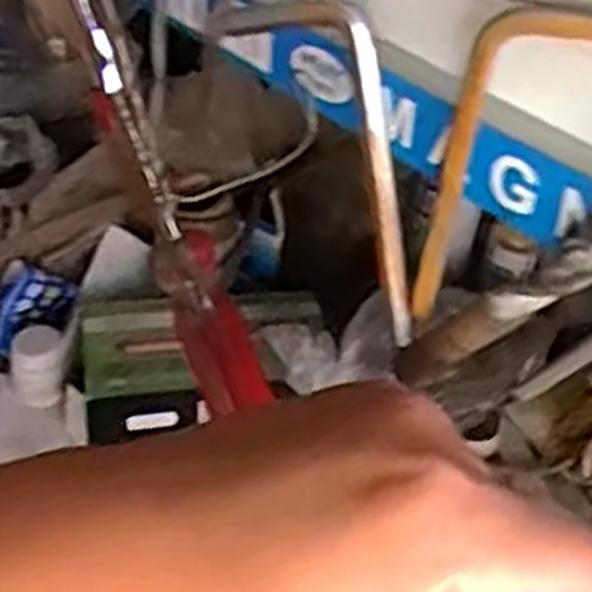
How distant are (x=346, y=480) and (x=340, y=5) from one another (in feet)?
0.343

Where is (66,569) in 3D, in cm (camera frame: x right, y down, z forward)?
(-4.7, 5.7, 21.6)

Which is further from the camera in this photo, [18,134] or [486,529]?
[18,134]

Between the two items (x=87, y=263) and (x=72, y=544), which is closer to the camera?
(x=72, y=544)

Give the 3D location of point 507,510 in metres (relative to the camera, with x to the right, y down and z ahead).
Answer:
(0.042, 0.043, 0.201)

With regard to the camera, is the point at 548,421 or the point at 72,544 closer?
the point at 72,544

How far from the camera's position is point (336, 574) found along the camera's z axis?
0.197 meters

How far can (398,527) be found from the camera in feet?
0.638

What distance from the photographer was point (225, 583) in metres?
0.203

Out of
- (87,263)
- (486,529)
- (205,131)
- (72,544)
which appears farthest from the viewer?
(87,263)

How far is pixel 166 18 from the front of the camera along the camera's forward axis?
0.932 ft

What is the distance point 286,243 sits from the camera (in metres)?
0.746

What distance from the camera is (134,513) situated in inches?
8.55

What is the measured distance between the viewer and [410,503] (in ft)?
0.641

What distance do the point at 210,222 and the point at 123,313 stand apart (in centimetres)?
8.4

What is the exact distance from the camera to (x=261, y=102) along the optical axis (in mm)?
666

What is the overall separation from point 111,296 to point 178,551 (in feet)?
1.667

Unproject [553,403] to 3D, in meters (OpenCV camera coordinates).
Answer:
(0.177, 0.074, 0.690)

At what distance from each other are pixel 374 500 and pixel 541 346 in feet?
1.740

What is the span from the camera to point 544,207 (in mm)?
210

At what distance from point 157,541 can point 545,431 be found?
0.518 metres

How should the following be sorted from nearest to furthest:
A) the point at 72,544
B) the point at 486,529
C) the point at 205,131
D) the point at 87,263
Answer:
the point at 486,529
the point at 72,544
the point at 205,131
the point at 87,263
